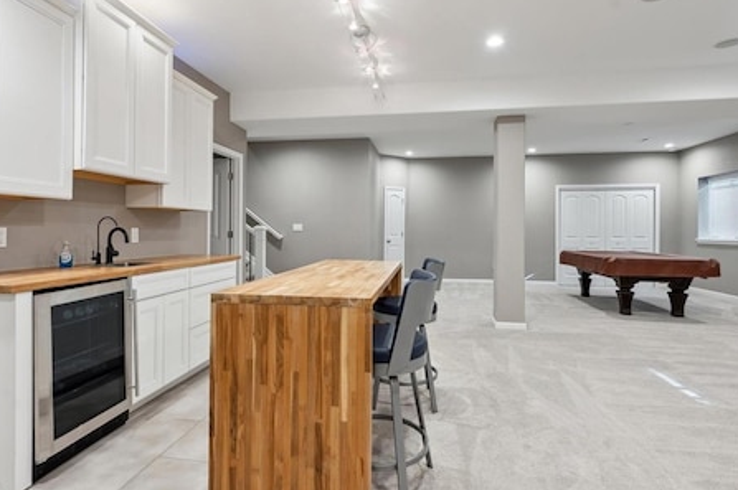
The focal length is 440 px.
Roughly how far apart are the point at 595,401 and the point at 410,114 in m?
3.30

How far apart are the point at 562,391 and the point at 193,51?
159 inches

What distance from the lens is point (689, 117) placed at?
5107 millimetres

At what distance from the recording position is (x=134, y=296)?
2.43 metres

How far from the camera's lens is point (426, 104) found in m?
4.79

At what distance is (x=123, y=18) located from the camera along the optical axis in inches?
103

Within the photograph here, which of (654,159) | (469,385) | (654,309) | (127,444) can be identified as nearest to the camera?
(127,444)

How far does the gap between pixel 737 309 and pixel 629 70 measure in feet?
13.6

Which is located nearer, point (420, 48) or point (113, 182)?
point (113, 182)

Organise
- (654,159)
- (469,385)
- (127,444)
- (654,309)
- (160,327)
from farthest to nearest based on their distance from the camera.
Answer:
1. (654,159)
2. (654,309)
3. (469,385)
4. (160,327)
5. (127,444)

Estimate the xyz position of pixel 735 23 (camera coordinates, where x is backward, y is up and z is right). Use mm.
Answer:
(-3393, 1708, 2805)

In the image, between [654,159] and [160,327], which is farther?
[654,159]

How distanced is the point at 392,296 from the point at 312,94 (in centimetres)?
275

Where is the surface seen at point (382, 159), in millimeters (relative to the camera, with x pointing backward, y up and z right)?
(-8439, 1689, 236)

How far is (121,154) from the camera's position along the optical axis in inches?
105

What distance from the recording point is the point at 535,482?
203 cm

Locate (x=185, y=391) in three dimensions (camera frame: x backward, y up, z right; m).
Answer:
(-3.03, -1.01, -1.28)

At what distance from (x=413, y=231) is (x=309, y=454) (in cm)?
762

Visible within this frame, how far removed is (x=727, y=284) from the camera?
738cm

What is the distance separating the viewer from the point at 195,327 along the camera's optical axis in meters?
3.10

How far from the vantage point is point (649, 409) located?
2880mm

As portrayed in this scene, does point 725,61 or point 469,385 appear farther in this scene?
point 725,61

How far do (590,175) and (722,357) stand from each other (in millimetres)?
5320
